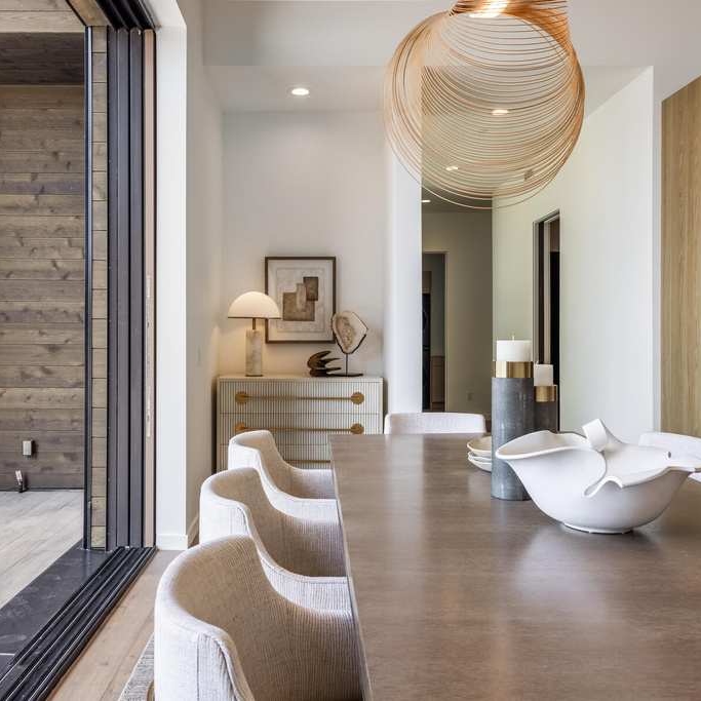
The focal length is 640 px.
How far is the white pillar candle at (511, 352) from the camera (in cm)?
141.1
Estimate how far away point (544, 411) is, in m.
1.459
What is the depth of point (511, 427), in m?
1.414
